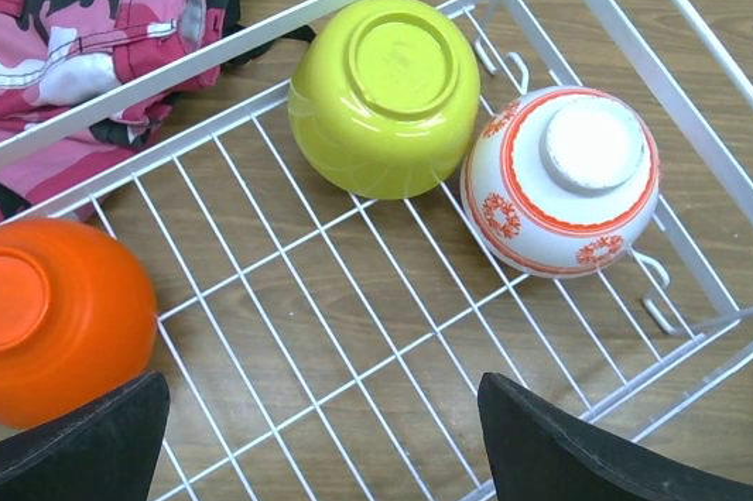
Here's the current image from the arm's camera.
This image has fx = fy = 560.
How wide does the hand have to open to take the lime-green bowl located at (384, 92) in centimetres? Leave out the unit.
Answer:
10.0
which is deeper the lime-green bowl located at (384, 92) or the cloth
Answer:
cloth
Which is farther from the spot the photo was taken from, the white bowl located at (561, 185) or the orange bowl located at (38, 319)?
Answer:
white bowl
